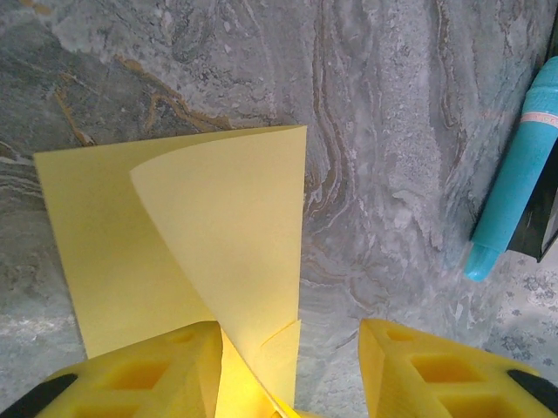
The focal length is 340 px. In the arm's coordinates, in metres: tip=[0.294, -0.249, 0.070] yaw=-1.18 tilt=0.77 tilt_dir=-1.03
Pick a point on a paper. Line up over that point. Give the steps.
Paper: at (214, 252)
Spot straight below the gripper: (190, 268)
Offset right in the picture ~ 0.011 m
Offset up in the picture ~ 0.004 m
Picture right, in the arm's axes = (cos(yaw), sin(yaw)) = (cos(-1.18), sin(-1.18)) = (0.381, -0.925)
Picture up, in the arm's axes = (-sin(yaw), cos(yaw)) = (0.925, 0.381)
Move = offset right * picture right + offset up * picture up = 0.011 * (0.381, -0.925) + 0.004 * (0.925, 0.381) = (0.008, -0.009) m
New position = tip + move = (0.294, -0.249) + (0.008, -0.009) = (0.302, -0.258) m
Length of the move = sqrt(0.008**2 + (-0.009)**2) = 0.012 m
Lined up already (within 0.02 m)? 0.012 < 0.02, so yes
